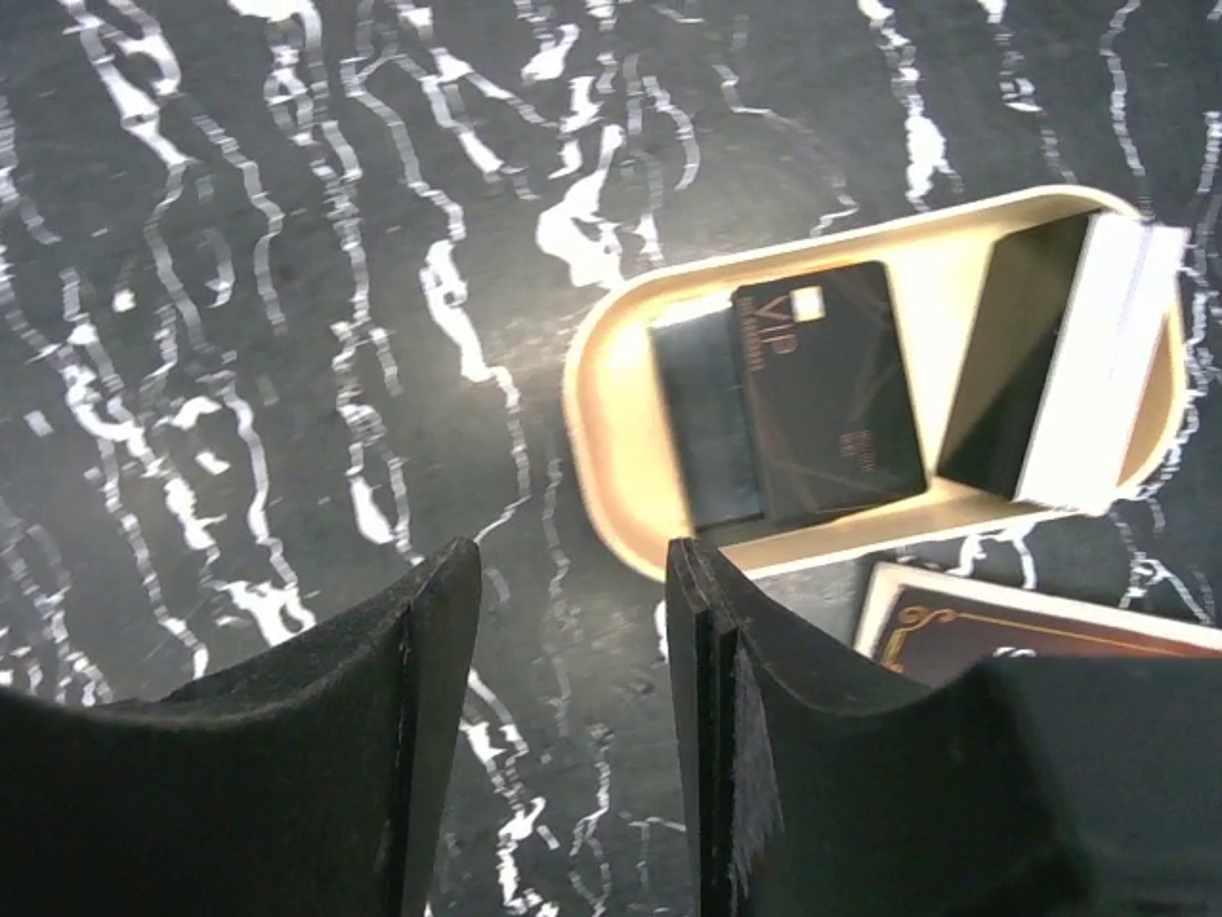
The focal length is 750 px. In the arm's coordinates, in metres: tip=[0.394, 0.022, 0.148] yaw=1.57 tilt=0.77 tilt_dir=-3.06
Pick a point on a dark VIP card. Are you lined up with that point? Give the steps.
Dark VIP card: pixel (821, 362)
Spot straight below the gripper: (601, 485)
Gap right in the image ≈ 0.076 m
Gap up in the image ≈ 0.041 m
Image right, in the arm's axes = (cos(yaw), sin(yaw)) = (cos(1.57), sin(1.57)) = (0.001, 1.000)
Image up, in the arm's axes = (-sin(yaw), cos(yaw)) = (-1.000, 0.001)
Move = gap right · image right + gap up · image up = 0.076 · (0.001, 1.000) + 0.041 · (-1.000, 0.001) = (-0.041, 0.076) m
Target = tip + move = (0.394, 0.022) + (-0.041, 0.076) = (0.353, 0.098) m
Distance to move = √((-0.041)² + 0.076²) = 0.086 m
Lined up (within 0.02 m)? 0.086 ≥ 0.02, so no
